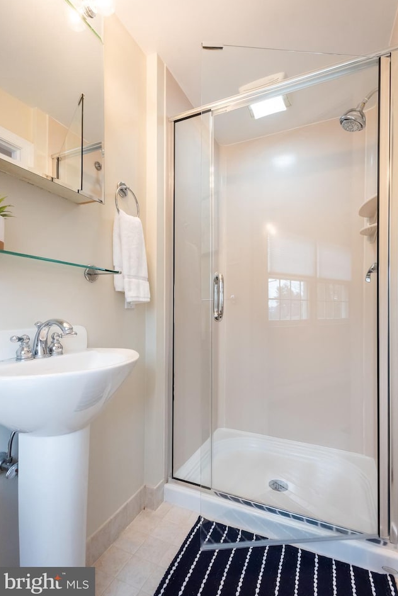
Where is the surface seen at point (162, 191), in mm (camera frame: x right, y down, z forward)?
(-201, -592, 1607)

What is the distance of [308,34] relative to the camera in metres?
1.42

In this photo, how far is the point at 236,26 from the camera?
1.39 meters

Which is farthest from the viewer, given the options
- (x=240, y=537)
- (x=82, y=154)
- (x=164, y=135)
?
(x=164, y=135)

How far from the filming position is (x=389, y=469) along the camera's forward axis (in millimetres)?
1253

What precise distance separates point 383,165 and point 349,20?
0.69 meters

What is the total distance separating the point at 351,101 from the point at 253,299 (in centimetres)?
132

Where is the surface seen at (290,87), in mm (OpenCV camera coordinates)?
(480, -1106, 1516)

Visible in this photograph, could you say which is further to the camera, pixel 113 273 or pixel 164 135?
pixel 164 135

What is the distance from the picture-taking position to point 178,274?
1.71 metres

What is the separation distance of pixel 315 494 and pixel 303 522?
0.89ft

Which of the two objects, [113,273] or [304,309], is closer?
[113,273]

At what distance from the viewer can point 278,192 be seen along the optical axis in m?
2.11

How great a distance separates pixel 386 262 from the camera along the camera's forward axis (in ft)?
4.22

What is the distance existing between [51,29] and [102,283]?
3.07 feet

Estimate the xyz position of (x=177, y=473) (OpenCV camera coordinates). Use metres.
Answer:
(-0.12, 1.00, 1.65)

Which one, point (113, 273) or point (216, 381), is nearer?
point (113, 273)

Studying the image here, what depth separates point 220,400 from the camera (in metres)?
2.12

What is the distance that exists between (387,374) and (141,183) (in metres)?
1.50

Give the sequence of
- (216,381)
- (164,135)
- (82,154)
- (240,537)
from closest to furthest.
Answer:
(82,154)
(240,537)
(164,135)
(216,381)

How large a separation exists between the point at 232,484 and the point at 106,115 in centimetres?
194

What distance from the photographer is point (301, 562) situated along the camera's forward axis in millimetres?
1234

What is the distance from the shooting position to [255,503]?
1.42 m
